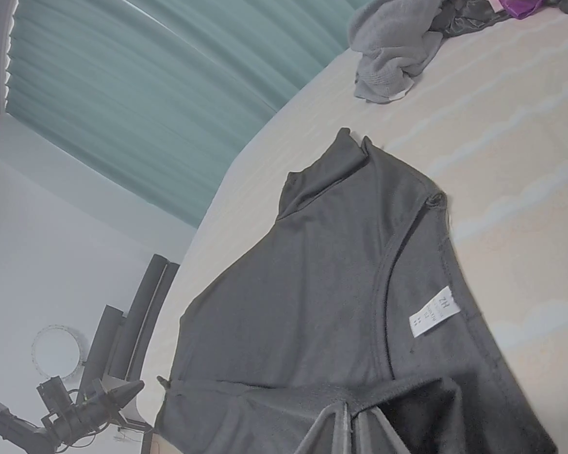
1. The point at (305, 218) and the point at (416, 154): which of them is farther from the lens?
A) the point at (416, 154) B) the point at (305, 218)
B
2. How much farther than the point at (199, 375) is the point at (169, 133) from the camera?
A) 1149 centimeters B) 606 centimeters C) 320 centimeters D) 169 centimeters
D
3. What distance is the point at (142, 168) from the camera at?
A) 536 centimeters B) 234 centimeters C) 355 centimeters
B
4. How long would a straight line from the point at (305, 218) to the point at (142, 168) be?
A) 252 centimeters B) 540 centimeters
A
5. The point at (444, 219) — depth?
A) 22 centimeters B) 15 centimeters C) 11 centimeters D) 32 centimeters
B
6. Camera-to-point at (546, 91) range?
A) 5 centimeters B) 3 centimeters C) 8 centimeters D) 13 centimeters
D
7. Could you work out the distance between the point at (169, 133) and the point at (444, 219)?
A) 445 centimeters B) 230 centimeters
B
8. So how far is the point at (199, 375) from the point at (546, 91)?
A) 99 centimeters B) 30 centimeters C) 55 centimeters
C
